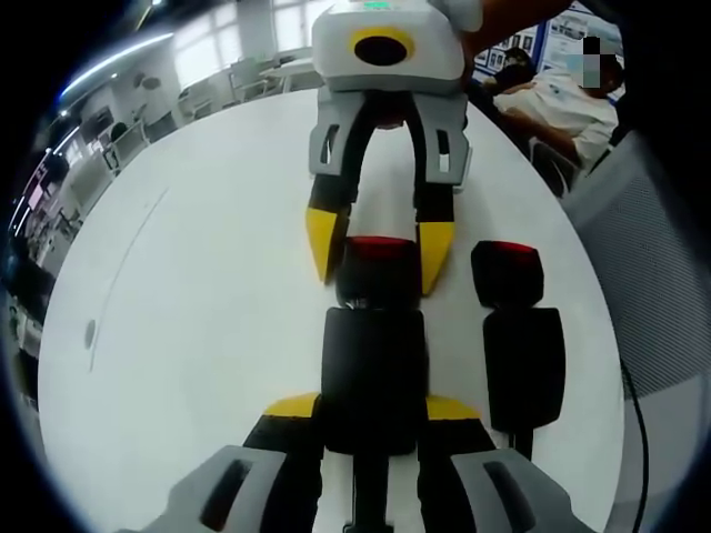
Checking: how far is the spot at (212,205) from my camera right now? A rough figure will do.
21 centimeters
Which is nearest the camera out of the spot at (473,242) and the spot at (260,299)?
the spot at (260,299)
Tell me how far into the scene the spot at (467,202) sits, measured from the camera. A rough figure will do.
20 centimeters
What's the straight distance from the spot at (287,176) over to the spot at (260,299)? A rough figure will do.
15 centimeters
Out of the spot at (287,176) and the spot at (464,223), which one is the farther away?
the spot at (287,176)
